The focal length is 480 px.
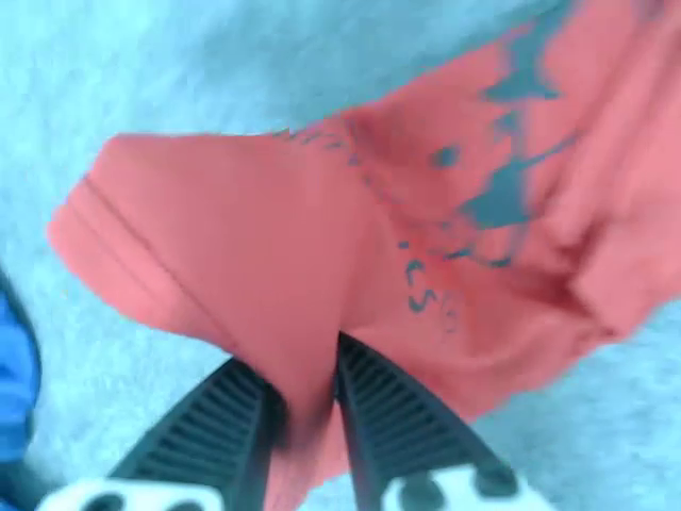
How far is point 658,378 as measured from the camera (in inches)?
8.34

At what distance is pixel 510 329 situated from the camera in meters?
0.190

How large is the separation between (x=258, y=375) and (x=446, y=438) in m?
0.044

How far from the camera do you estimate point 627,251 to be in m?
0.178

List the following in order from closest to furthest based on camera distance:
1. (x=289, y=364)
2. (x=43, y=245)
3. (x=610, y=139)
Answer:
(x=289, y=364)
(x=610, y=139)
(x=43, y=245)

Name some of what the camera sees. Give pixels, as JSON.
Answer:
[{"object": "red shirt", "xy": [267, 235]}]

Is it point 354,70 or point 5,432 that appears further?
point 5,432

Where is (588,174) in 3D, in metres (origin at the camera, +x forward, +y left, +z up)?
(0.177, -0.092, 0.030)

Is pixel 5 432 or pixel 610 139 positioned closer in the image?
pixel 610 139

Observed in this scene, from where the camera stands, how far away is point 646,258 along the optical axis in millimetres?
177

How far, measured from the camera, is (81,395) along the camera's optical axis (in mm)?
234

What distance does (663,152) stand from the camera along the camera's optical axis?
0.172 metres

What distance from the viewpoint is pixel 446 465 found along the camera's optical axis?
0.261ft

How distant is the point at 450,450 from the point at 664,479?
202 millimetres

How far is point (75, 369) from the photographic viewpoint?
0.232m

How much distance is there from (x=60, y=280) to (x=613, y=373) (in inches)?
9.97

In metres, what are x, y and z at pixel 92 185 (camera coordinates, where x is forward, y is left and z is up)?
(0.090, 0.046, 0.013)

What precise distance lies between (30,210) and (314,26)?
0.149 m
